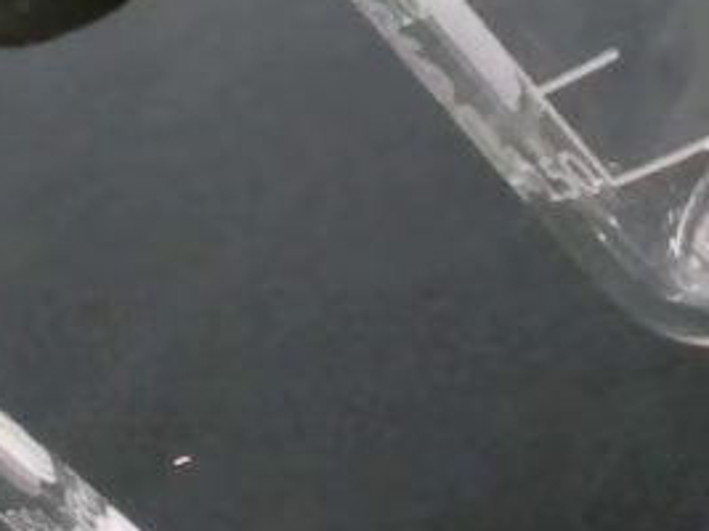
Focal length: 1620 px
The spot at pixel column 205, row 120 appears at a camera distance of 36.3 centimeters.
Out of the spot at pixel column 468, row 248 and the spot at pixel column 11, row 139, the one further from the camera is the spot at pixel column 11, row 139.
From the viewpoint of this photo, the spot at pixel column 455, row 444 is 21.2 centimeters away.
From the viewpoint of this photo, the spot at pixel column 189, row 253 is 31.2 centimeters away.
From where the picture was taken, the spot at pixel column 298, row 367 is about 25.2 centimeters away.
